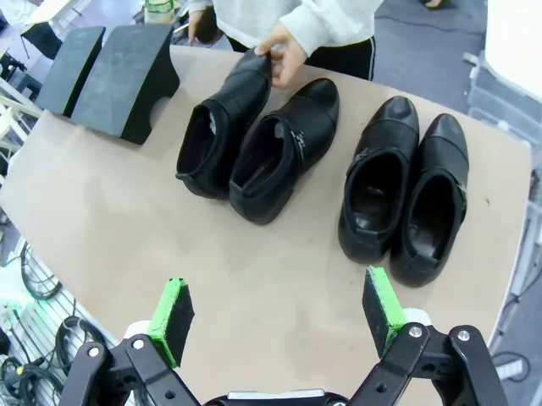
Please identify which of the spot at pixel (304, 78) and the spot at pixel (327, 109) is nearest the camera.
The spot at pixel (327, 109).

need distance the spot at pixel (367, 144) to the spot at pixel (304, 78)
About 212 mm.

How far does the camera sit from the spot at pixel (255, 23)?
About 521 mm.

